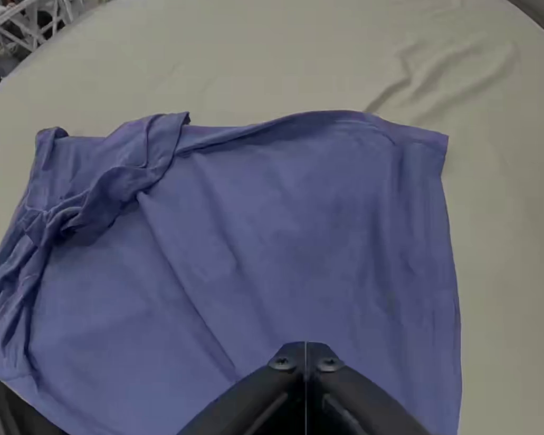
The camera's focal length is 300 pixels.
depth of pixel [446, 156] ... 11 in
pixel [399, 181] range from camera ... 11 in
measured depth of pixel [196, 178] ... 12 in
